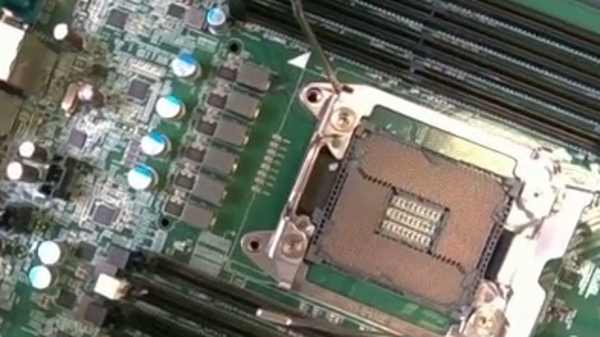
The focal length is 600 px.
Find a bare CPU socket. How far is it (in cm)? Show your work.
Location: (409, 218)
Edges: (332, 190), (492, 252)
Apparent size = sqrt((492 - 332)^2 + (252 - 190)^2) = 172 px
Actual size ≈ 5.9 cm
Depth = focal length * actual size / apparent size = 600 * 5.9 / 172 = 20.6 cm
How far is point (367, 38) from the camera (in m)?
0.21
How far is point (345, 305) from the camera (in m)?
0.21
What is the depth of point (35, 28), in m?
0.22
